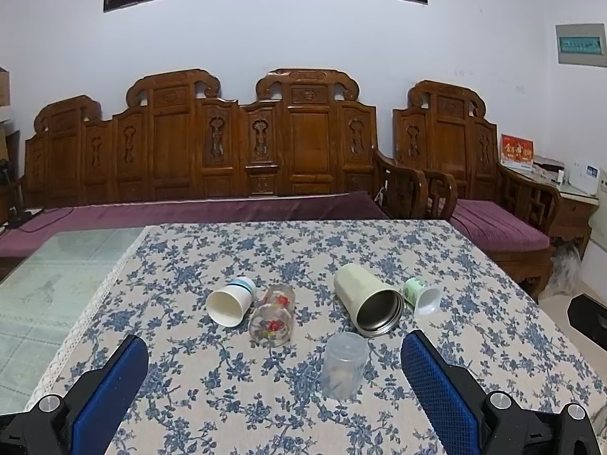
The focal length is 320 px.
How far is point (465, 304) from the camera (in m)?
0.564
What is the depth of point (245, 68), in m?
1.434
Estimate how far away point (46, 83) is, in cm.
138.5
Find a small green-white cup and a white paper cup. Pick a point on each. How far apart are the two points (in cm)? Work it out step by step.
Small green-white cup: pixel (425, 300), depth ≈ 53.6 cm
White paper cup: pixel (229, 304), depth ≈ 52.6 cm
Gap across the image ≈ 35.9 cm
Depth gap = 53.6 - 52.6 = 1.0 cm
Straight-line distance = sqrt(gap across the image^2 + depth gap^2) = sqrt(35.9^2 + 1.0^2) = 35.9 cm
